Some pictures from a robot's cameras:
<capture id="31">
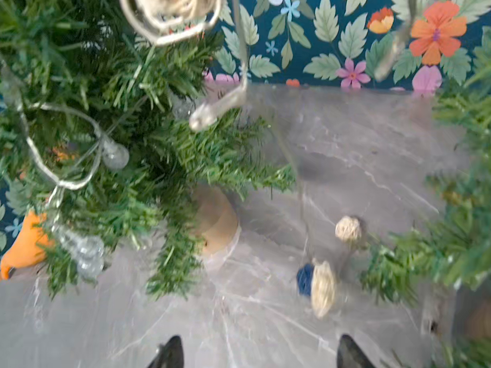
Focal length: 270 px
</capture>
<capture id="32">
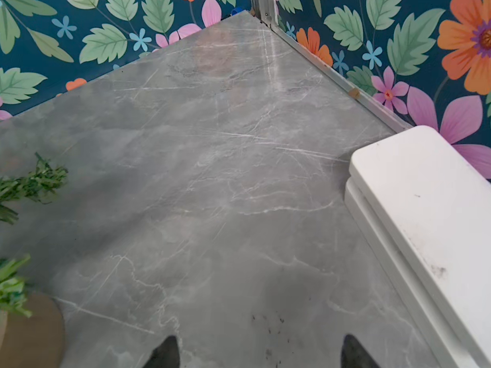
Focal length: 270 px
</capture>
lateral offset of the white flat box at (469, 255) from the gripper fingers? right 122 mm
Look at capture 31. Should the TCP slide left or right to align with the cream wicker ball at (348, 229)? right
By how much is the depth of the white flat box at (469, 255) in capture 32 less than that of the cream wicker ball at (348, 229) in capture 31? 187 mm
